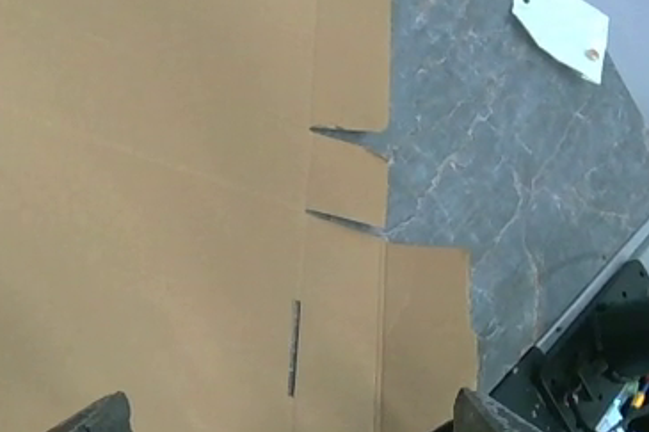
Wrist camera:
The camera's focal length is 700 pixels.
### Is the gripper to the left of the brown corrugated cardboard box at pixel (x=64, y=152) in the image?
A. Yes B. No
B

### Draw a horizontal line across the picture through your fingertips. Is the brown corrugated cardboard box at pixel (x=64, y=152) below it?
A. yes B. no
B

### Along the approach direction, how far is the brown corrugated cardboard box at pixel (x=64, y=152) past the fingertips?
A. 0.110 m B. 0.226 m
B

